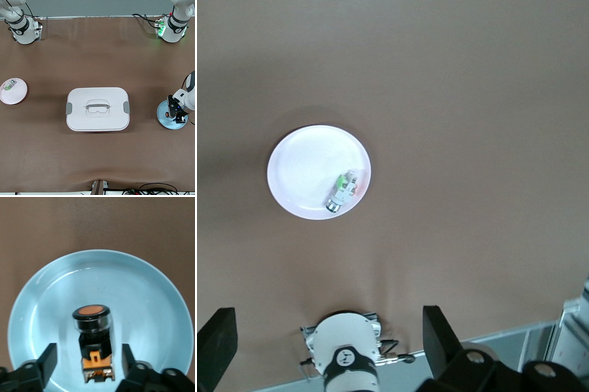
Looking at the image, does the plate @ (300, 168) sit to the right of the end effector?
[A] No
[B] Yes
A
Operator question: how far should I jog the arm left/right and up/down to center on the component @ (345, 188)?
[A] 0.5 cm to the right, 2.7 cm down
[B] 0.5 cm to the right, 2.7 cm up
B
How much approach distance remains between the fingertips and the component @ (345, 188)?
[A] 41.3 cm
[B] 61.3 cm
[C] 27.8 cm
A
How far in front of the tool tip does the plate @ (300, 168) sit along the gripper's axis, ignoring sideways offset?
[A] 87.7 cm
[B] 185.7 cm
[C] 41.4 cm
C
